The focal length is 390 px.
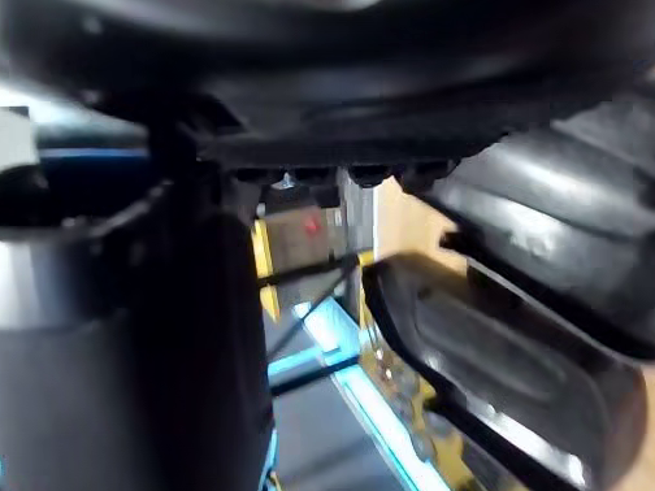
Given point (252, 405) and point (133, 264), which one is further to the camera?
point (252, 405)

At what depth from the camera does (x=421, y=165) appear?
3.54 inches

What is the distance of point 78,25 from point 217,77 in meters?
0.016

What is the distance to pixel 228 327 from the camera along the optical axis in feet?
0.196

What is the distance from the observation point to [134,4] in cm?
4.1

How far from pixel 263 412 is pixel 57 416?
0.039 metres

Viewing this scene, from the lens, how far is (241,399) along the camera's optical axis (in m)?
0.064

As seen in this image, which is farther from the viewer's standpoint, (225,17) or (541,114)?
(541,114)

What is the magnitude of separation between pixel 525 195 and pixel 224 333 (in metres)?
0.225

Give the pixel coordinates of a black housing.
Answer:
[497,377]

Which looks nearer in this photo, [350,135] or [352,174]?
[350,135]

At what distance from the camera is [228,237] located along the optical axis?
6.2 cm

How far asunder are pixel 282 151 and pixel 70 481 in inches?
2.12

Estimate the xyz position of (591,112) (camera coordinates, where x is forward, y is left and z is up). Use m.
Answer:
(0.200, -0.131, 0.066)

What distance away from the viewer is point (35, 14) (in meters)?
0.042

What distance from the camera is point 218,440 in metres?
0.059

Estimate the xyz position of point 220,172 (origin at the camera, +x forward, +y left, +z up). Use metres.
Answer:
(0.063, 0.018, 0.012)

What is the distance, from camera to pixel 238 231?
6.6 cm
